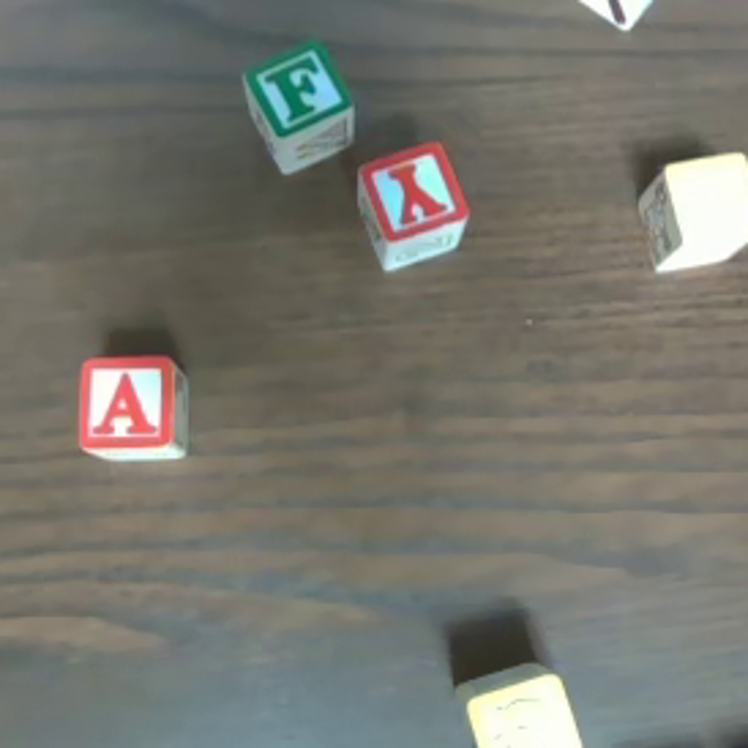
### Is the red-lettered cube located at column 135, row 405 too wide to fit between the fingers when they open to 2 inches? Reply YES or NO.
NO.

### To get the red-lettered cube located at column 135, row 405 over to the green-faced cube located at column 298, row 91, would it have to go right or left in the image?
right

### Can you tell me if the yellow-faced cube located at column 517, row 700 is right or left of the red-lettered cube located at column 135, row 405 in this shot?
right

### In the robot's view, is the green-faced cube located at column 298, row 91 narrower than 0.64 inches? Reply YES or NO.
NO.

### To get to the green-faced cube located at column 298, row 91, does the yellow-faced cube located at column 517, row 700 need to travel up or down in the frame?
up

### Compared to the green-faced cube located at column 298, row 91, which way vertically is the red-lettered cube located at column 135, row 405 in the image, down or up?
down

